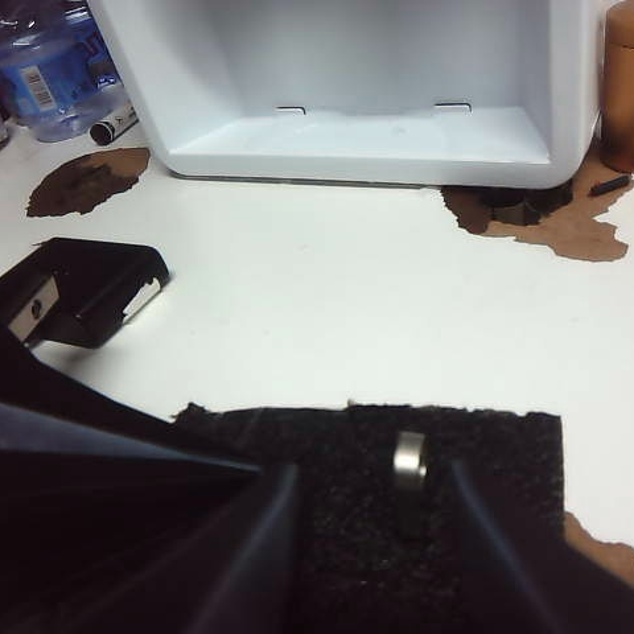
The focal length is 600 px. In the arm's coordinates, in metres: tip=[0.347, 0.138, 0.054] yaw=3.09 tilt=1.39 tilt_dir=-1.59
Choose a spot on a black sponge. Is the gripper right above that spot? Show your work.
Black sponge: at (370, 515)
Where the gripper would land: (340, 617)
Gap right in the image ≈ 0.005 m
Gap up in the image ≈ 0.020 m
Image right, in the arm's axes = (cos(yaw), sin(yaw)) = (cos(3.09), sin(3.09)) = (-0.999, 0.052)
Image up, in the arm's axes = (-sin(yaw), cos(yaw)) = (-0.052, -0.999)
Move = gap right · image right + gap up · image up = 0.005 · (-0.999, 0.052) + 0.020 · (-0.052, -0.999) = (-0.006, -0.020) m
New position = tip + move = (0.347, 0.138) + (-0.006, -0.020) = (0.341, 0.118) m
Length of the move = √((-0.006)² + (-0.020)²) = 0.021 m
Lined up (within 0.02 m)? 0.021 ≥ 0.02, so no
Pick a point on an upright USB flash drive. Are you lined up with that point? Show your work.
Upright USB flash drive: at (410, 460)
Where the gripper would land: (340, 617)
Gap right in the image ≈ 0.016 m
Gap up in the image ≈ 0.022 m
Image right, in the arm's axes = (cos(yaw), sin(yaw)) = (cos(3.09), sin(3.09)) = (-0.999, 0.052)
Image up, in the arm's axes = (-sin(yaw), cos(yaw)) = (-0.052, -0.999)
Move = gap right · image right + gap up · image up = 0.016 · (-0.999, 0.052) + 0.022 · (-0.052, -0.999) = (-0.017, -0.021) m
New position = tip + move = (0.347, 0.138) + (-0.017, -0.021) = (0.330, 0.117) m
Length of the move = √((-0.017)² + (-0.021)²) = 0.027 m
Lined up (within 0.02 m)? 0.027 ≥ 0.02, so no
